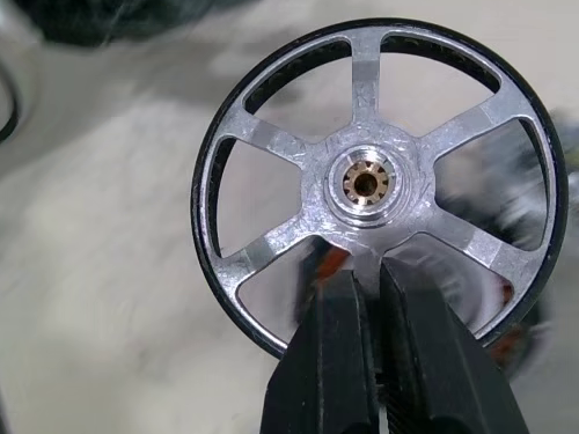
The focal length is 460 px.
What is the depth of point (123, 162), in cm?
28.6
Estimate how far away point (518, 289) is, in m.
0.094
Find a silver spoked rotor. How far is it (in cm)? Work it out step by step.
Location: (368, 182)
Edges: (194, 194), (564, 175)
Apparent size = √((564 − 194)² + (194 − 175)²) = 370 px
True size ≈ 8.0 cm
Distance from the camera = focal length × true size / apparent size = 460 × 8.0 / 370 = 9.9 cm
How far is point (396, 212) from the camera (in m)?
0.098
